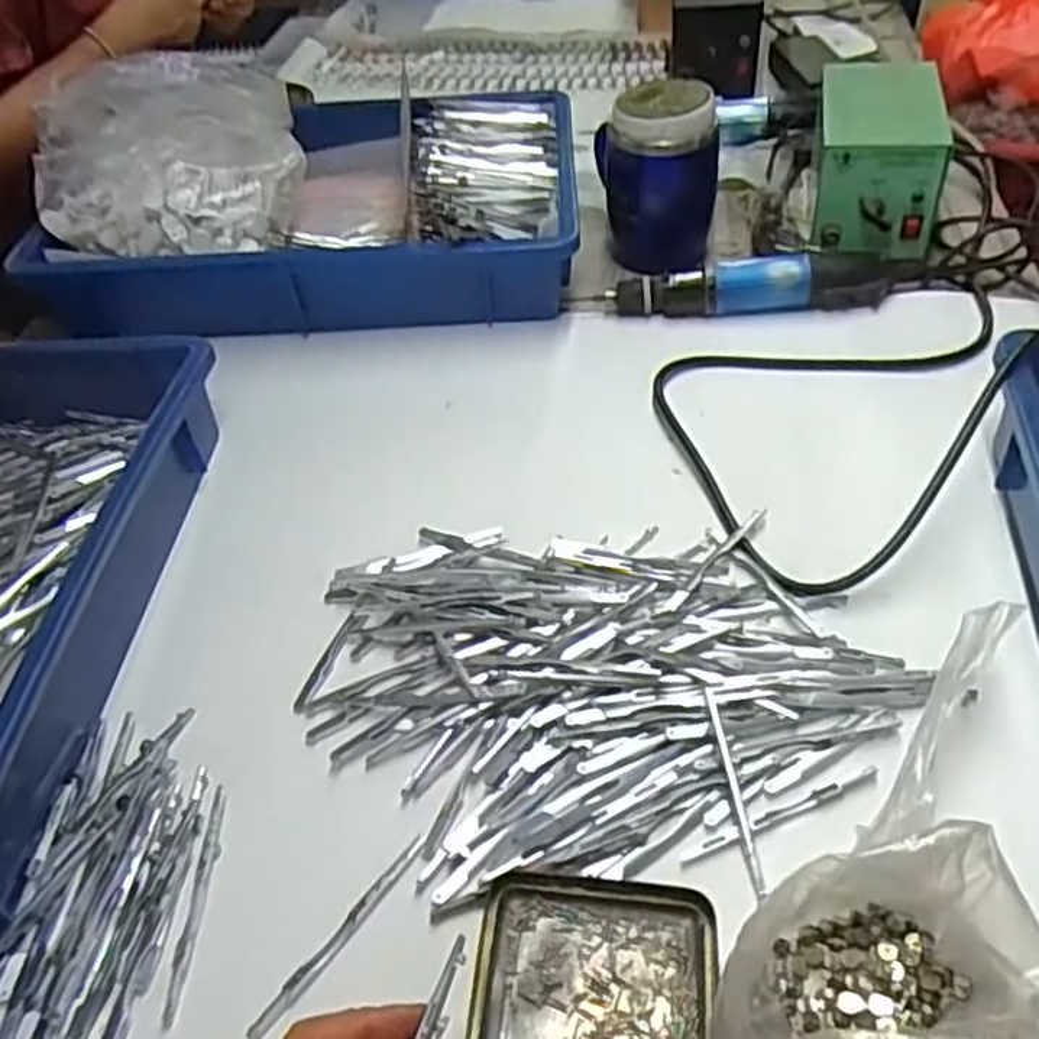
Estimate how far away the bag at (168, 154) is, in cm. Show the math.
Edges: (32, 159), (305, 159)
True size parallel to the image plane ≈ 21.6 cm
Apparent size = 305 − 32 = 273 px
Focal length ≈ 900 px
Depth = focal length × true size / apparent size = 900 × 21.6 / 273 = 71.2 cm
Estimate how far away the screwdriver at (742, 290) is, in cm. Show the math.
Edges: (563, 297), (923, 274)
True size parallel to the image plane ≈ 27.2 cm
Apparent size = √((923 − 563)² + (297 − 274)²) = 361 px
Depth = focal length × true size / apparent size = 900 × 27.2 / 361 = 67.8 cm
